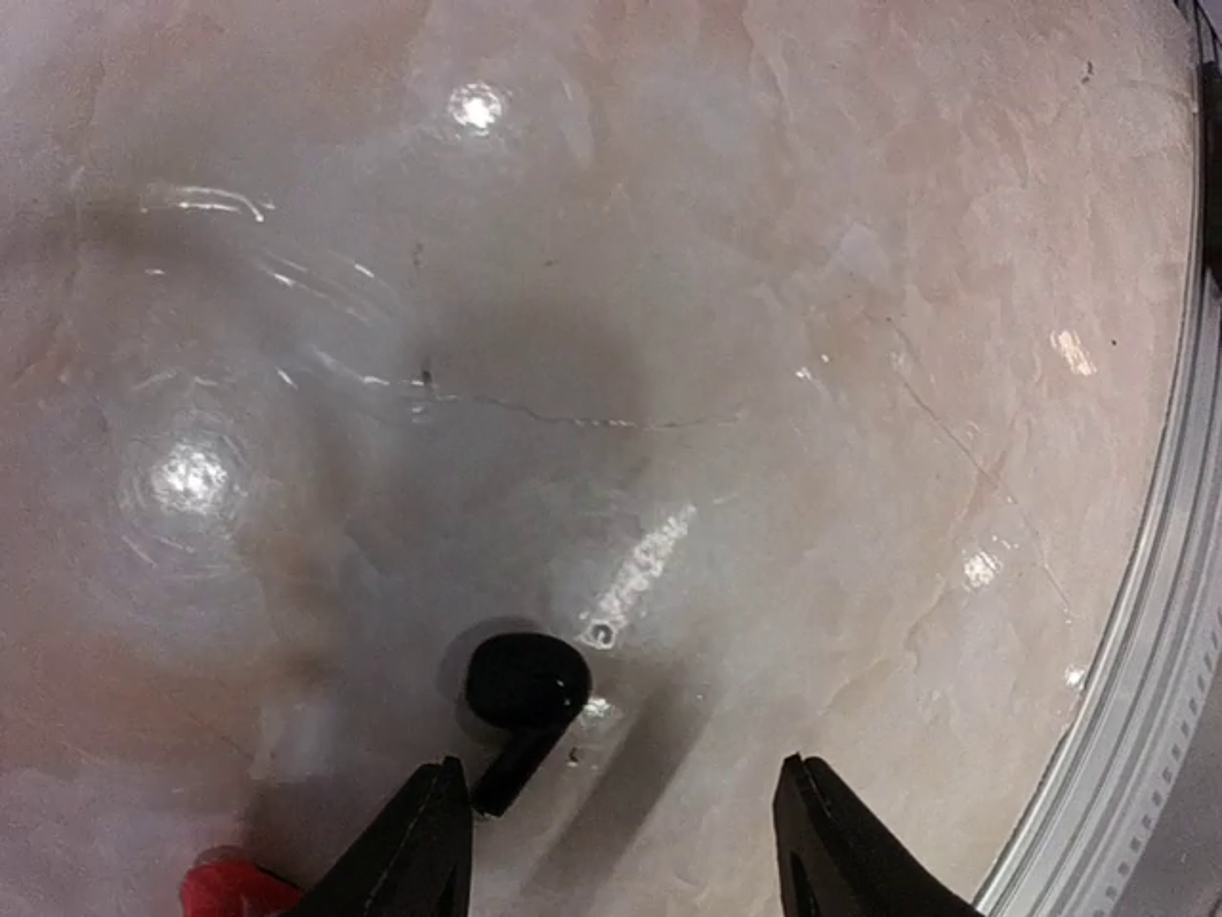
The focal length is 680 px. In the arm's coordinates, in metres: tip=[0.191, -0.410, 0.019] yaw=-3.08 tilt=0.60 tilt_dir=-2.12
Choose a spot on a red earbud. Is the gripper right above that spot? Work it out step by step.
Red earbud: at (241, 887)
Going straight down, the gripper lands at: (592, 762)
Error right in the image ≈ -0.060 m
Error up in the image ≈ -0.013 m
Image right, in the arm's axes = (cos(yaw), sin(yaw)) = (cos(-3.08), sin(-3.08)) = (-0.998, -0.062)
Image up, in the arm's axes = (-sin(yaw), cos(yaw)) = (0.062, -0.998)
Move = error right × image right + error up × image up = -0.060 × (-0.998, -0.062) + (-0.013) × (0.062, -0.998) = (0.059, 0.017) m
New position = tip + move = (0.191, -0.410) + (0.059, 0.017) = (0.250, -0.393) m
Length of the move = √(0.059² + 0.017²) = 0.061 m
Lined up (within 0.02 m)? 0.061 ≥ 0.02, so no
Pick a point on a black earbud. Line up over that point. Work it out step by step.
Black earbud: at (526, 688)
Going straight down, the gripper lands at: (592, 762)
Error right in the image ≈ -0.011 m
Error up in the image ≈ 0.015 m
Image right, in the arm's axes = (cos(yaw), sin(yaw)) = (cos(-3.08), sin(-3.08)) = (-0.998, -0.062)
Image up, in the arm's axes = (-sin(yaw), cos(yaw)) = (0.062, -0.998)
Move = error right × image right + error up × image up = -0.011 × (-0.998, -0.062) + 0.015 × (0.062, -0.998) = (0.012, -0.014) m
New position = tip + move = (0.191, -0.410) + (0.012, -0.014) = (0.203, -0.424) m
Length of the move = √(0.012² + (-0.014)²) = 0.018 m
Lined up before the move (within 0.02 m)? 0.018 < 0.02, so yes
